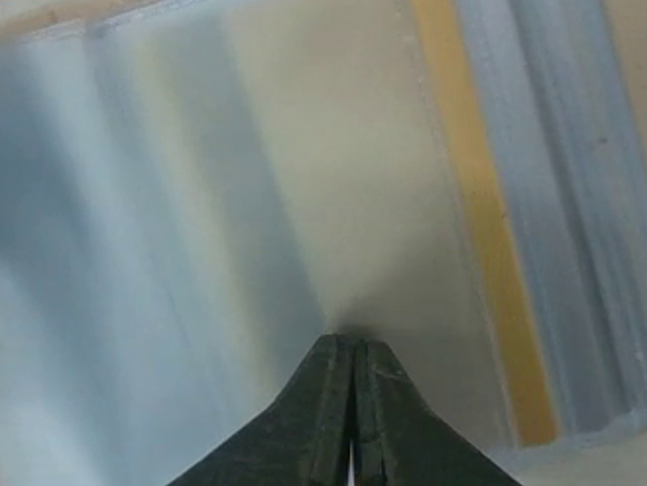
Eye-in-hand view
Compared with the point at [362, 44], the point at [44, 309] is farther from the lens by 0.027m.
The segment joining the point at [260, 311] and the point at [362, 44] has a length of 0.054m.
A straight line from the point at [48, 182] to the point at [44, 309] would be 0.026m long.
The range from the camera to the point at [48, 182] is 0.165m.
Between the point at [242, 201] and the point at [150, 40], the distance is 0.033m.
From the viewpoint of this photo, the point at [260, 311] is 0.164m away.
